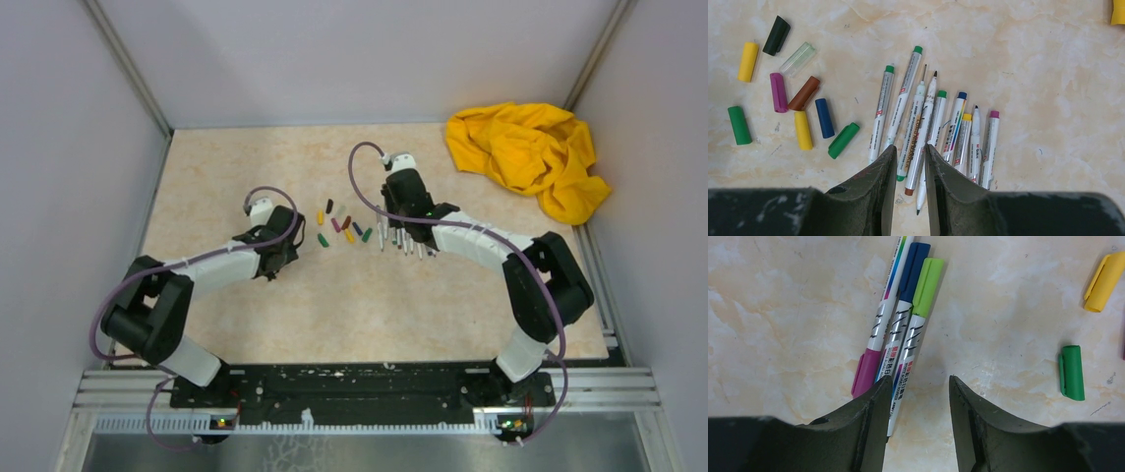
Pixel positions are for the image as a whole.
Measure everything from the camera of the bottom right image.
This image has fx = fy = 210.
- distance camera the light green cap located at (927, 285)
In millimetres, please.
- approx. 143 mm
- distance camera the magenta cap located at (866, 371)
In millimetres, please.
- approx. 148 mm
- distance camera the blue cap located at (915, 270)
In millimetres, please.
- approx. 142 mm
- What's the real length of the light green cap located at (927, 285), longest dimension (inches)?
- approx. 1.5 in
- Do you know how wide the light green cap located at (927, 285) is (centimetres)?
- approx. 1.2 cm
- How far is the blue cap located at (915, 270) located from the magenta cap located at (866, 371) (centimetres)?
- approx. 7.6 cm
